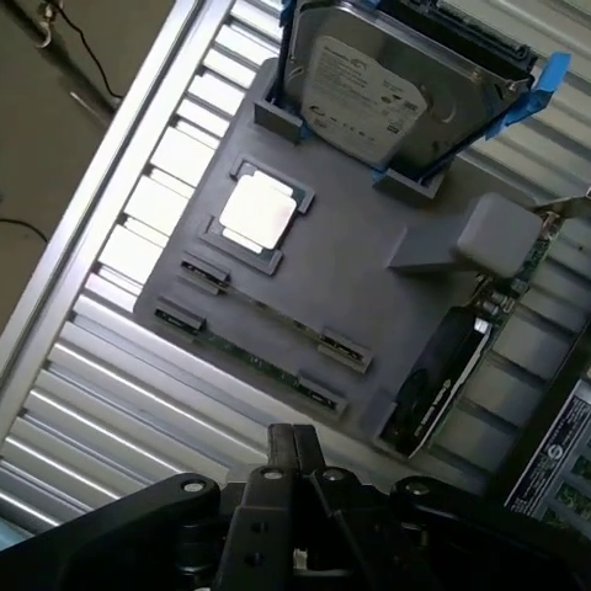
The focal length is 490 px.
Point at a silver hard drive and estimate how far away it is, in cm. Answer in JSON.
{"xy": [397, 92], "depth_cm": 22.8}
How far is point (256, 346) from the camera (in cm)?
34.2
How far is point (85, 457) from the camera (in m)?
0.354
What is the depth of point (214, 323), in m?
0.343
